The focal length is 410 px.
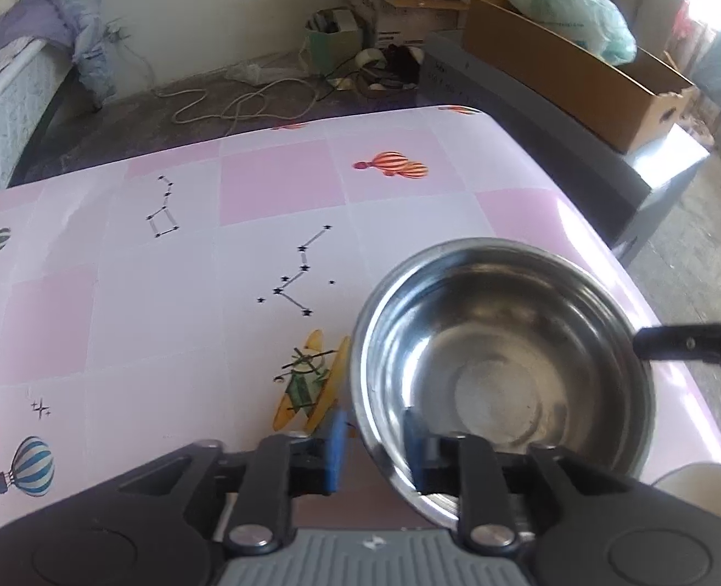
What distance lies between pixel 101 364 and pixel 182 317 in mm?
66

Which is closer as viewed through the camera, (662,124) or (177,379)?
(177,379)

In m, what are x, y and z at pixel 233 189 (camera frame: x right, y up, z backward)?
(-0.105, 0.086, -0.321)

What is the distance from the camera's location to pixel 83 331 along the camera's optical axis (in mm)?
242

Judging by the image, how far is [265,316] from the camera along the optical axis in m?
0.254

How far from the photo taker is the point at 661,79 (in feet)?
1.766

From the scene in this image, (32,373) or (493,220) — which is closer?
(32,373)

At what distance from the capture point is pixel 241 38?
1280mm

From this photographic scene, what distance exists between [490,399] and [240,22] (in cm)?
156.7

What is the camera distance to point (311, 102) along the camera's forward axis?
118.6 centimetres

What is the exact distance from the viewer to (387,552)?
0.176 ft

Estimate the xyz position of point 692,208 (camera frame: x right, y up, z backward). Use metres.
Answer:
(1.179, 0.328, -1.081)

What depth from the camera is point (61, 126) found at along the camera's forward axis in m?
1.185

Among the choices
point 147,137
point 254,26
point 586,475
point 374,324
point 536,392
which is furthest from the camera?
point 254,26

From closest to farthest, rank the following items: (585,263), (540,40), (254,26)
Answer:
(585,263)
(540,40)
(254,26)

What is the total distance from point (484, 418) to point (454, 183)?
21.1 centimetres

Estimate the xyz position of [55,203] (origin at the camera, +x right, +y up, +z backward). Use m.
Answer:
(-0.300, 0.094, -0.314)

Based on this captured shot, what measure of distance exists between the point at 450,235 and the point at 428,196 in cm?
4.3

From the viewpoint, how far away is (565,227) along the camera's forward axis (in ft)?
1.018

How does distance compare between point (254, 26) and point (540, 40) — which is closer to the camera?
point (540, 40)

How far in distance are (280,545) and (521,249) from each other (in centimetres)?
18.4

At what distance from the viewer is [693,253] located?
954 millimetres

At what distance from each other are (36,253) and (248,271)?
21.4 cm
